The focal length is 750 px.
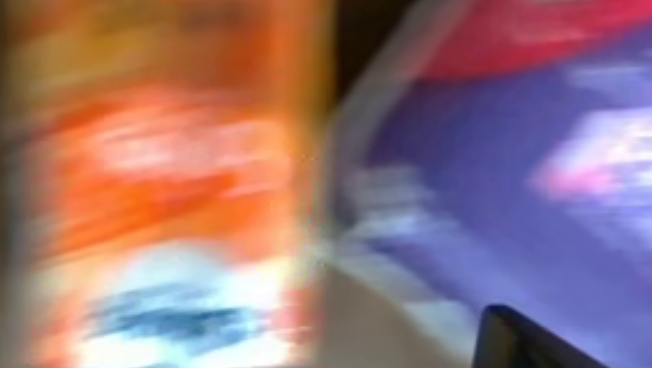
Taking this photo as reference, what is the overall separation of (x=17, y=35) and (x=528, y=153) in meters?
0.102

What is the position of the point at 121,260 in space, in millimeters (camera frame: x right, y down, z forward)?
(-37, 14, 135)

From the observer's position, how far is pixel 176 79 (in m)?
0.132

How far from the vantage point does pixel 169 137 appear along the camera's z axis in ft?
0.437

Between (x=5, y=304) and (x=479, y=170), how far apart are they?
0.329 feet

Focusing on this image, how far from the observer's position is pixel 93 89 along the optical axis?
12.8 cm

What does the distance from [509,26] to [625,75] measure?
2.3 cm

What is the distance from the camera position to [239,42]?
0.443 ft

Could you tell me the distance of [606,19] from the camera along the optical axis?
14.5 centimetres

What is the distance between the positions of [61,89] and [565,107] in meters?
0.090

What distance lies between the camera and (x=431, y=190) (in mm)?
140

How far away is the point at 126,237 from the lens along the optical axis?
0.440ft

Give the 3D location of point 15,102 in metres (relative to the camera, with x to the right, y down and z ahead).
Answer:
(-0.065, -0.017, 0.148)

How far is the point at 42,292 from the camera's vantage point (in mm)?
132

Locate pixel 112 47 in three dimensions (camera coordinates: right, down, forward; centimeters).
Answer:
(-3.8, -2.4, 12.8)

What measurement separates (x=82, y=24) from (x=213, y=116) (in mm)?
29

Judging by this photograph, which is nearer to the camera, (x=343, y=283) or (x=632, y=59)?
(x=632, y=59)

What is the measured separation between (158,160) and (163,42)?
0.021m

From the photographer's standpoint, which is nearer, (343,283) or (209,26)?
(209,26)

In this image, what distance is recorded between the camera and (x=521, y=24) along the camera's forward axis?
0.143 meters
